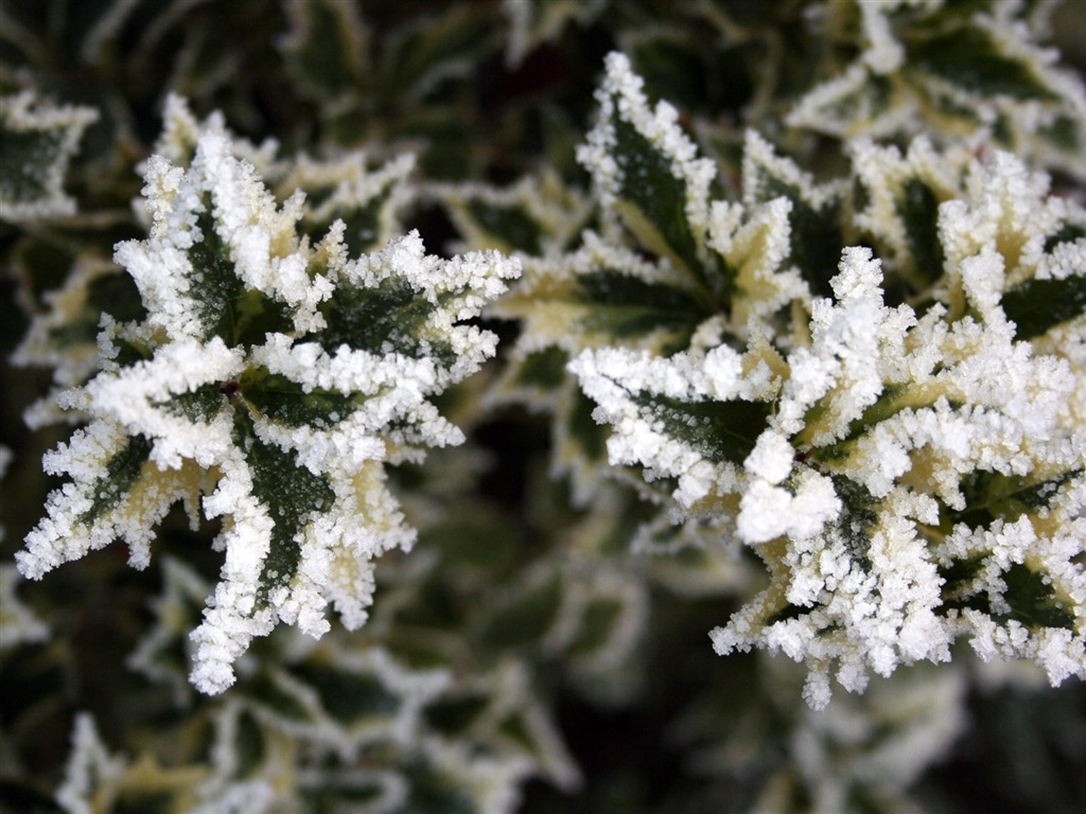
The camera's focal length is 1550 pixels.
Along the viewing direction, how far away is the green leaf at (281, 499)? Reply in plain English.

The depth of the green leaf at (281, 499) is 25.2 centimetres.

